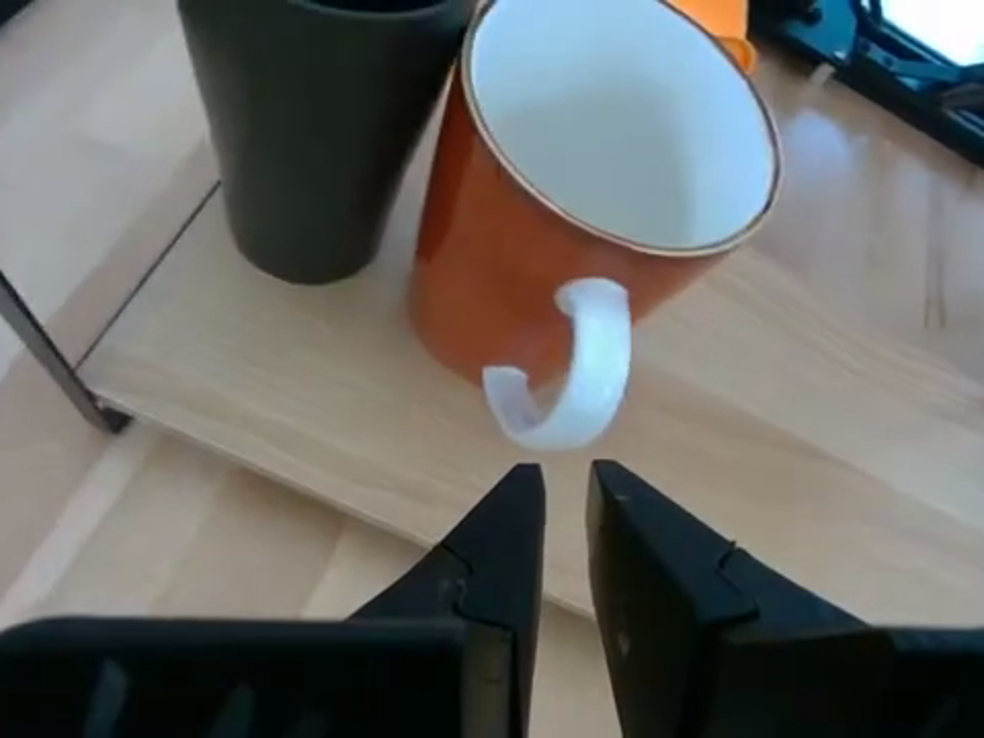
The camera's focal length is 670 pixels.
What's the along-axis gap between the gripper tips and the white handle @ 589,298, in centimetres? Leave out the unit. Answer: 6.7
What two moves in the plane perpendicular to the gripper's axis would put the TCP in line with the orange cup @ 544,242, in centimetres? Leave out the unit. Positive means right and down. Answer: -0.1, -3.0
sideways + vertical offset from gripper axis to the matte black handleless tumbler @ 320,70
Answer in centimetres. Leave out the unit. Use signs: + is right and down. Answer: -5.3, -6.9
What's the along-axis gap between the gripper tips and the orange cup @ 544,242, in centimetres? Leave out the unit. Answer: 6.9
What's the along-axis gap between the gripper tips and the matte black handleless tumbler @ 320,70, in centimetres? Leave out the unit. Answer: 6.9
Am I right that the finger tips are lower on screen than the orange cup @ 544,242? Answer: yes
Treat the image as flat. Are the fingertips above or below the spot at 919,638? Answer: above
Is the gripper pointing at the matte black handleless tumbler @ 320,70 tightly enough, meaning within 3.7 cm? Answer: no
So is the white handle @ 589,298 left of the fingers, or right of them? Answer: right
